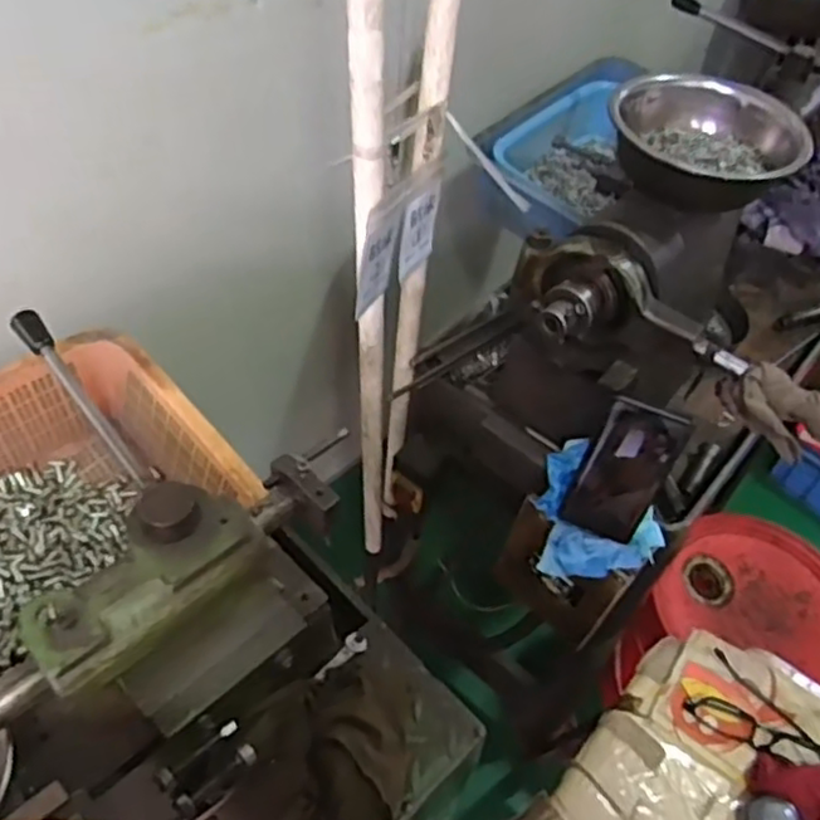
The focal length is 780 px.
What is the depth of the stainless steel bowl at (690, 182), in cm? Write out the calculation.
Endpoints: (617, 142), (813, 142)
Actual size ≈ 18.4 cm
Size in pixels = 813 − 617 = 196 px
Distance from the camera = focal length × actual size / size in pixels = 780 × 18.4 / 196 = 73.2 cm
